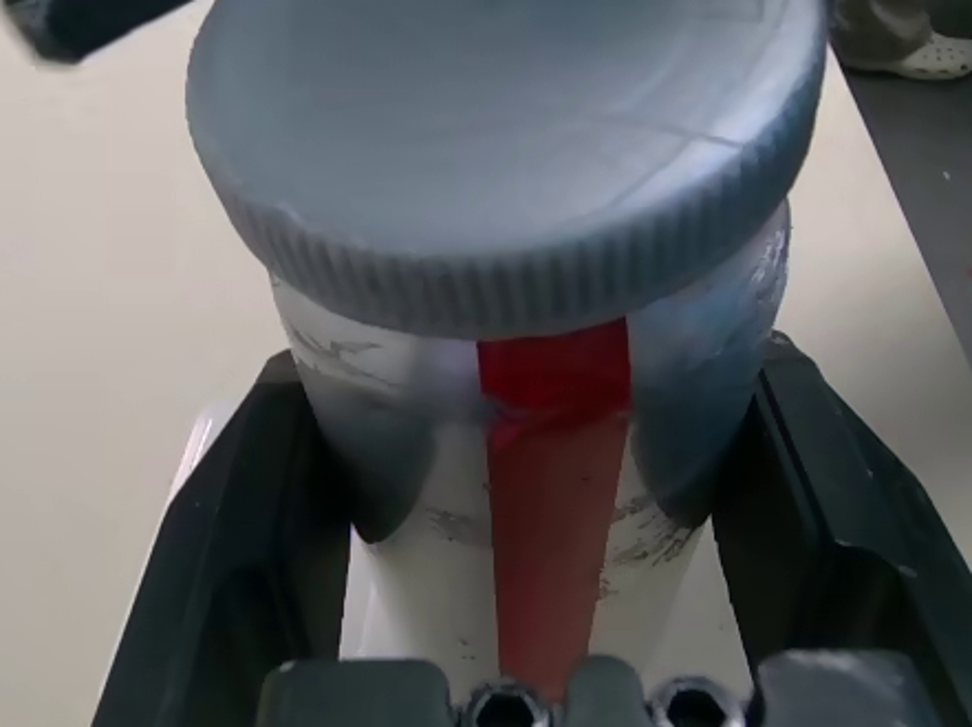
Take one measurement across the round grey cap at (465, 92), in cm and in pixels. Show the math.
Actual size: about 5.5 cm
Edge pixels: (188, 92), (816, 92)
Size in pixels = 816 - 188 = 628 px
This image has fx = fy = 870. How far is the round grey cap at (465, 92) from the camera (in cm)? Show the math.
Depth = focal length * actual size / size in pixels = 870 * 5.5 / 628 = 7.6 cm
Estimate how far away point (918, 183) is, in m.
1.245
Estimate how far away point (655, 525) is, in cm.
10.3
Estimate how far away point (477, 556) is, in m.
0.103
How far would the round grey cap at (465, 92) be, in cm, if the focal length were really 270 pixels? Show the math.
Depth = focal length * actual size / size in pixels = 270 * 5.5 / 628 = 2.4 cm
